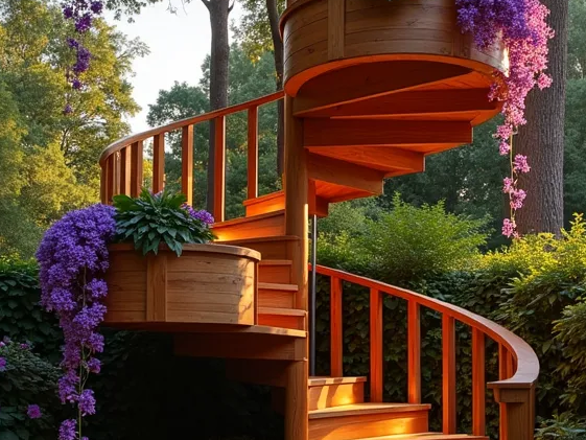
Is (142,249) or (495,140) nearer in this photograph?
(142,249)

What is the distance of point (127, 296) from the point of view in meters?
5.17

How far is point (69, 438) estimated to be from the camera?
5.03m

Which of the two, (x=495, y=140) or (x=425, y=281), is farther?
(x=495, y=140)

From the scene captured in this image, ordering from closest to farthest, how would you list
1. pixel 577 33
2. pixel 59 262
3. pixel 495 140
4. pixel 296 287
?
pixel 59 262 → pixel 296 287 → pixel 495 140 → pixel 577 33

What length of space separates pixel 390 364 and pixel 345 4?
2799 mm

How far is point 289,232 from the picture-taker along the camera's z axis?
6.10 metres

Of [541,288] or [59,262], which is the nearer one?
[59,262]

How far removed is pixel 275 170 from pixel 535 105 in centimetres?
1048

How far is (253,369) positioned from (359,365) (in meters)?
1.08

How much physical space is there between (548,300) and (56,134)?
16756mm

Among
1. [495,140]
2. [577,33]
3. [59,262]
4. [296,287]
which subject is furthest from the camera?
[577,33]

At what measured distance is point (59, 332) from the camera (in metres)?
6.60

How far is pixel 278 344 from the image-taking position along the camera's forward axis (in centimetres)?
584

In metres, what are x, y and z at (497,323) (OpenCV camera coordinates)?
(1.37, 0.69, 6.27)

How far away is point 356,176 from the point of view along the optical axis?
258 inches

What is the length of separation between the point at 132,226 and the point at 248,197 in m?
1.81

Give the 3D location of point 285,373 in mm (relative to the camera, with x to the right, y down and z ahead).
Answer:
(-46, 965, 5894)

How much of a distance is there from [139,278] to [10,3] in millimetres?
10549

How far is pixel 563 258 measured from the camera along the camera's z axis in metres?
6.09

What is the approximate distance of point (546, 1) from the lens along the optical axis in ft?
28.6

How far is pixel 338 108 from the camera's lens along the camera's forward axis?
589cm

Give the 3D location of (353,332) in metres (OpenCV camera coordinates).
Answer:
(0.45, 0.84, 6.98)
